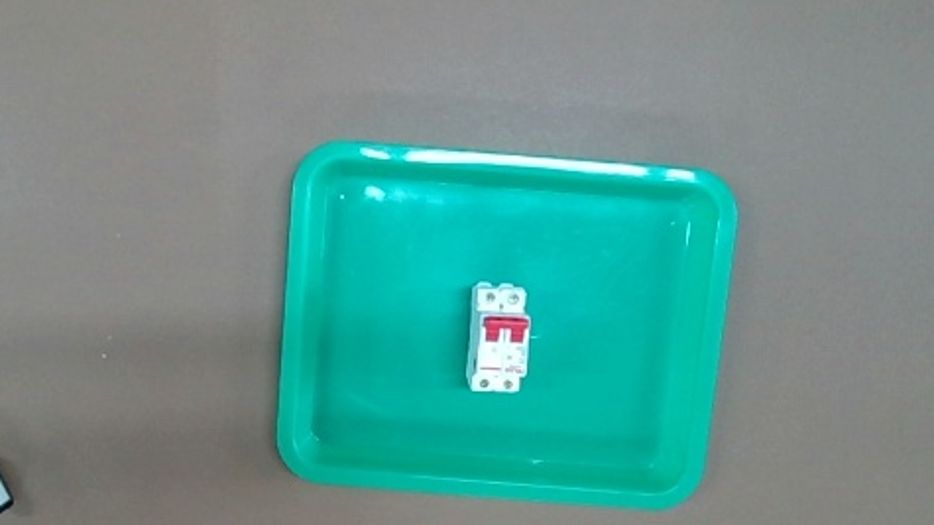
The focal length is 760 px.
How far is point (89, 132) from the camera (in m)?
0.592
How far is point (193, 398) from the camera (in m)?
0.617
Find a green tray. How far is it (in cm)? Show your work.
Position in the image: (620, 248)
Edges: (285, 308), (720, 343)
Apparent span = sqrt((720 - 285)**2 + (343 - 308)**2) = 436 px
Actual span ~ 33.3 cm
Distance = focal length * actual span / apparent span = 760 * 33.3 / 436 = 58.0 cm
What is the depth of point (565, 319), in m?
0.598
